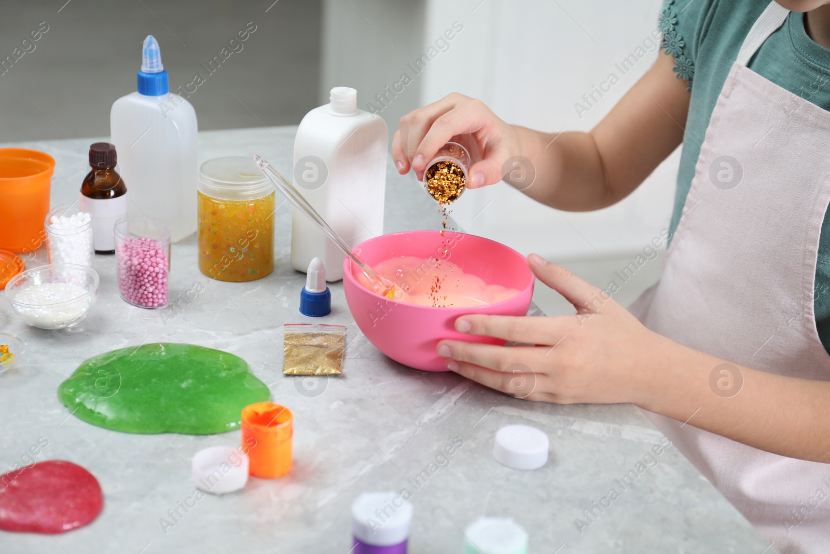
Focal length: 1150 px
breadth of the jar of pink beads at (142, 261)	4.0 centimeters
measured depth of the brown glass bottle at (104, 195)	93.7 centimeters
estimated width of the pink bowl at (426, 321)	13.0 centimeters
